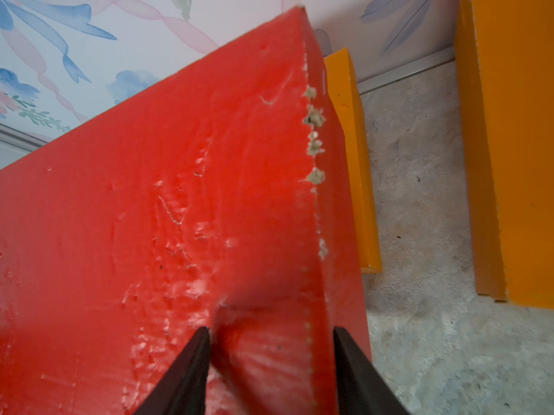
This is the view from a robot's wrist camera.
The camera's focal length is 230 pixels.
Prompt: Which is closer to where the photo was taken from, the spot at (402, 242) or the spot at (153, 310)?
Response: The spot at (153, 310).

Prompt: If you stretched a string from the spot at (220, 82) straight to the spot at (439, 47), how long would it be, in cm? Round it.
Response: 40cm.

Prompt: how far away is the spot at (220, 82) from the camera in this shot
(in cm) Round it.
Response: 11cm.

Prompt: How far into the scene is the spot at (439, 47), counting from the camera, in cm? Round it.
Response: 36cm.

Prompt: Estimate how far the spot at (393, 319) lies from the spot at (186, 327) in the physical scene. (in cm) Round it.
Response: 27cm.

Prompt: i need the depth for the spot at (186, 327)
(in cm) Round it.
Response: 11cm.

